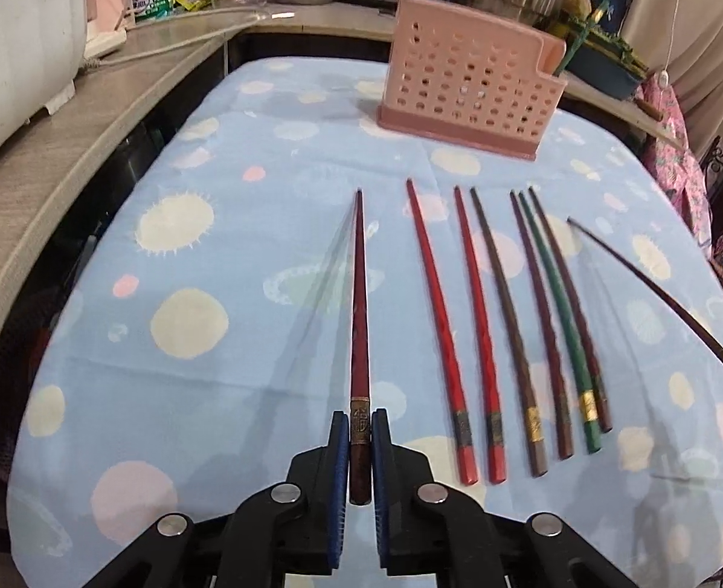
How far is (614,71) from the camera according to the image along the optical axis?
0.623 meters

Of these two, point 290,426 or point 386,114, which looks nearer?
point 290,426

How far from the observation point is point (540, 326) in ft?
0.771

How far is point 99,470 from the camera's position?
142 mm

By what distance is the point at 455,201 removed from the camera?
30.3 cm

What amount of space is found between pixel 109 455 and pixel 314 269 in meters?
0.168

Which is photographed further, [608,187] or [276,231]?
[608,187]

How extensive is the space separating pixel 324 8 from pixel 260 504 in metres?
0.936

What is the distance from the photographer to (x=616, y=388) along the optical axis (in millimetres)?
212

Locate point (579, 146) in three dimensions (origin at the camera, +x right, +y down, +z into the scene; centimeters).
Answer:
(31.9, -22.4, 44.9)

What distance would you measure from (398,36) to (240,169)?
0.196 meters

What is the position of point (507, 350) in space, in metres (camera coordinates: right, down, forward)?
(0.092, 0.034, 0.220)

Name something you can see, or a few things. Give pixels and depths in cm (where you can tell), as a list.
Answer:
- wooden counter (57, 132)
- dark red chopstick (359, 307)
- pink perforated utensil holder (470, 81): 31.4 cm

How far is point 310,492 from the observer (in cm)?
7.5

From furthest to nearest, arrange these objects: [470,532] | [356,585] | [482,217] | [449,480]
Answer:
1. [482,217]
2. [449,480]
3. [356,585]
4. [470,532]

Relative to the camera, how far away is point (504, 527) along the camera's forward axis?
2.49 inches

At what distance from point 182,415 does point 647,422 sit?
304mm

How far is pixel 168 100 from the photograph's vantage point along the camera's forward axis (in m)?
0.493
